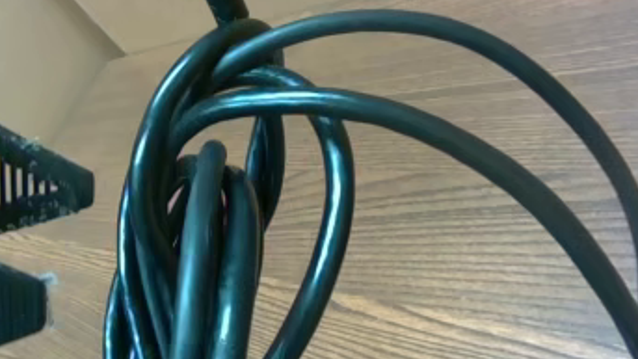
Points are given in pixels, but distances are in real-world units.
As the crow flies, the spot at pixel <425, 341> to the spot at pixel <547, 28> is 29 cm.
The estimated distance from the spot at pixel <557, 118> to the spot at pixel <404, 278> is 16 cm.
The spot at pixel <491, 6> and the spot at pixel <309, 75> are 20 cm apart.
The depth at the spot at pixel <534, 279> is 42 cm.
Seen from the camera, the spot at pixel <491, 6> lies at a depth of 61 cm.
The z-distance from the camera to the spot at pixel <547, 28> is 56 cm.
The z-distance from the camera to the spot at pixel <425, 341> is 43 cm.
In this image, the depth of the spot at pixel <557, 118> is roughly 49 cm.
